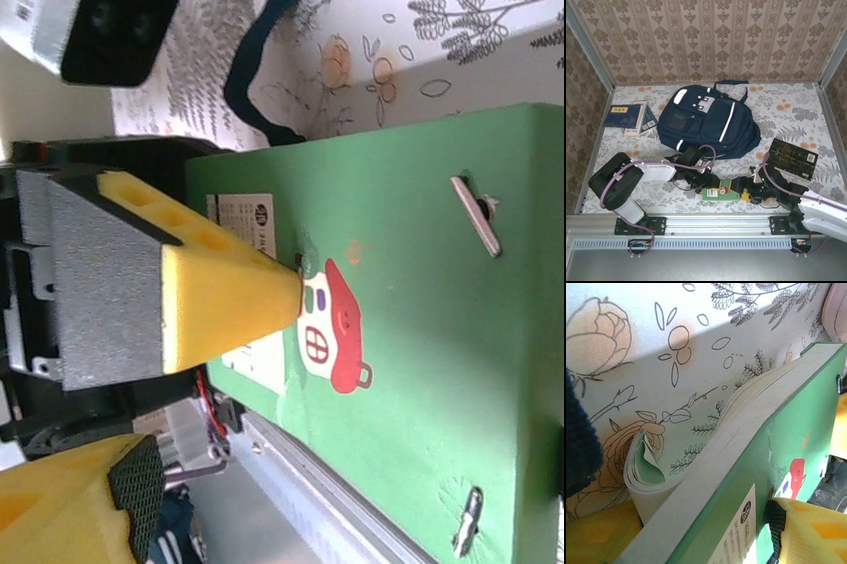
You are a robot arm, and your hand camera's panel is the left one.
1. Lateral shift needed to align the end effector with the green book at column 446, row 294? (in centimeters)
For the green book at column 446, row 294: 1.7 cm right.
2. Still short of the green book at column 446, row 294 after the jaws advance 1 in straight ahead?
no
